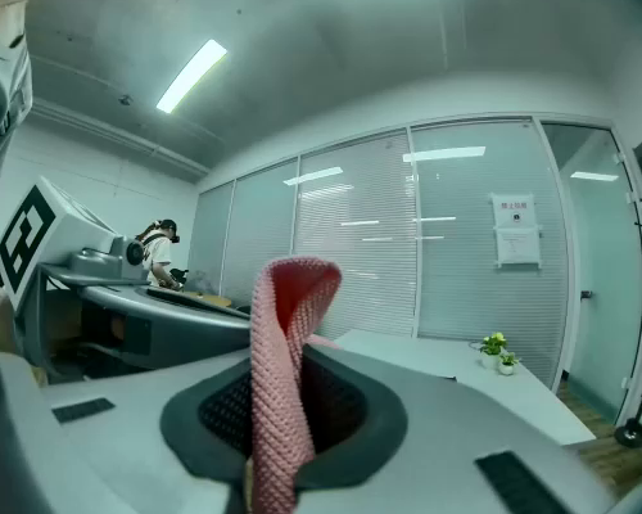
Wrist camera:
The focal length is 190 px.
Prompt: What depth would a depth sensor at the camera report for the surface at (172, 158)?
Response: That's 198 cm.

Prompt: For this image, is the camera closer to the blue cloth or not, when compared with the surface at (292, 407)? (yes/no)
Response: I can't see the blue cloth here.

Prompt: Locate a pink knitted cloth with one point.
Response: (293, 294)

